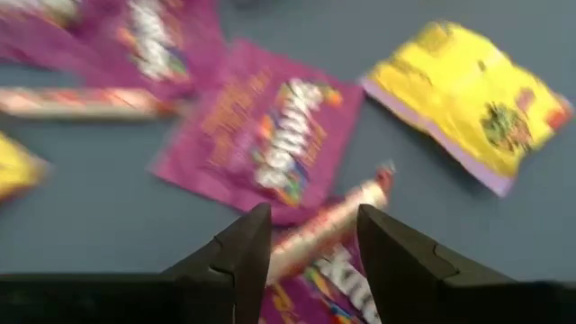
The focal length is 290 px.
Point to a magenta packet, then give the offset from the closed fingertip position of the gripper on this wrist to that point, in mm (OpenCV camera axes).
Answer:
(265, 143), offset (-22, -28, 26)

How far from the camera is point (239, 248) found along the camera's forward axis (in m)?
0.07

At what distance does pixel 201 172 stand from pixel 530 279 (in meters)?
0.15

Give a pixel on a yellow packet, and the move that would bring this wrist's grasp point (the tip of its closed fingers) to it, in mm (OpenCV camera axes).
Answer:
(468,103), offset (75, -47, 30)

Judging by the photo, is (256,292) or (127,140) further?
(127,140)

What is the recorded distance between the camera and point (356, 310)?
109 mm

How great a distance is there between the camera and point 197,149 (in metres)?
0.13

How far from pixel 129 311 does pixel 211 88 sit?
0.12m

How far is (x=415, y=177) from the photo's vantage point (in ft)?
0.45

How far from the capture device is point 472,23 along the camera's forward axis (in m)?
0.18

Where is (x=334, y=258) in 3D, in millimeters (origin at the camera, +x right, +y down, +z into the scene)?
(18, 38, 115)

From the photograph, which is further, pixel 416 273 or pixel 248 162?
pixel 248 162

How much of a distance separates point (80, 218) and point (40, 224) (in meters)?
0.01

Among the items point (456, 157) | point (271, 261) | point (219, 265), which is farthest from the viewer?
point (456, 157)

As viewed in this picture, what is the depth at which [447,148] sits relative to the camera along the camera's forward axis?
0.13m

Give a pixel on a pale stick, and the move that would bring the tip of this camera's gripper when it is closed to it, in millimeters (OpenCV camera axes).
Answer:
(328,224), offset (5, 6, 7)

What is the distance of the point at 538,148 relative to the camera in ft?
0.48

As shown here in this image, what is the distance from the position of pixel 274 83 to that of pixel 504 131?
111mm

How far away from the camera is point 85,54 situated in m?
0.15

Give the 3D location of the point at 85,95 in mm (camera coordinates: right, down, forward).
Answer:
(-96, -32, 135)
